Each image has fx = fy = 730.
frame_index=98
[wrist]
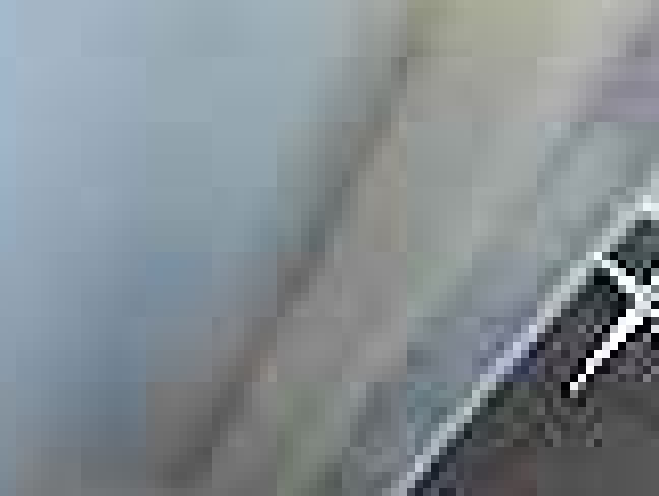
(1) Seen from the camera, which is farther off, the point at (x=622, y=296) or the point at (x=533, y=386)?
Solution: The point at (x=622, y=296).
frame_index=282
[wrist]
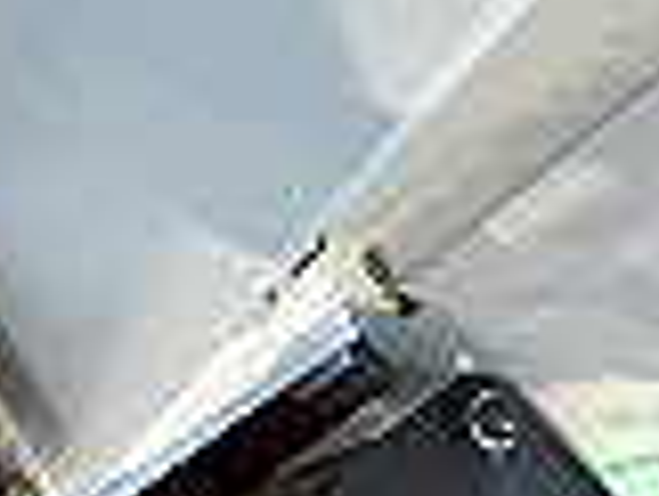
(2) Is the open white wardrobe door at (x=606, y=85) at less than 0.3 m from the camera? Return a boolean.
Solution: False
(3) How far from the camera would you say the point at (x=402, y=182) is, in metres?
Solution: 0.73 m.
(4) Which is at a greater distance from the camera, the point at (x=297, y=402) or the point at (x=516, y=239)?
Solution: The point at (x=297, y=402).
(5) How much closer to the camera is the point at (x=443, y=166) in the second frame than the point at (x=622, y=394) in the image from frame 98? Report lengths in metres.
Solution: 1.07 m.
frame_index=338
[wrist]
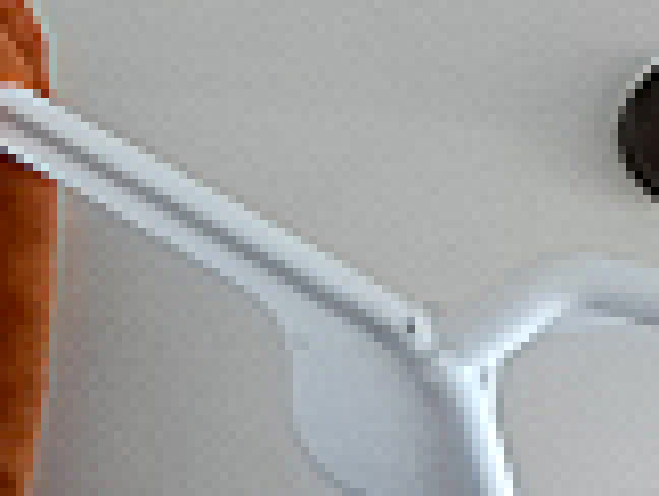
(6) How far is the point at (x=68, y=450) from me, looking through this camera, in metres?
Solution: 0.19 m.
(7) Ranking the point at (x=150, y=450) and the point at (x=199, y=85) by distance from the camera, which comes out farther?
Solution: The point at (x=199, y=85).
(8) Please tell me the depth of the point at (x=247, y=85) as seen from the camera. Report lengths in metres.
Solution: 0.22 m.
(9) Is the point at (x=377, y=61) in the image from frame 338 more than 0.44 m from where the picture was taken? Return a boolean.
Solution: False
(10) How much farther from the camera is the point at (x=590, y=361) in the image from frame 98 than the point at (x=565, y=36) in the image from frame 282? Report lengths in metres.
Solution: 1.26 m.
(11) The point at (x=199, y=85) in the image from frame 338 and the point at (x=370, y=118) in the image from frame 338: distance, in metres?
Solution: 0.05 m.
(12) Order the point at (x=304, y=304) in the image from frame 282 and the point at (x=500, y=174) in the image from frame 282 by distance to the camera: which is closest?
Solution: The point at (x=500, y=174) in the image from frame 282.
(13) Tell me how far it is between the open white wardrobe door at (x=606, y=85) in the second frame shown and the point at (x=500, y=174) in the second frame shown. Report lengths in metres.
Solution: 0.13 m.
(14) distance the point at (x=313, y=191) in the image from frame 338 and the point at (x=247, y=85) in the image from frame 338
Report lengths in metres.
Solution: 0.04 m.
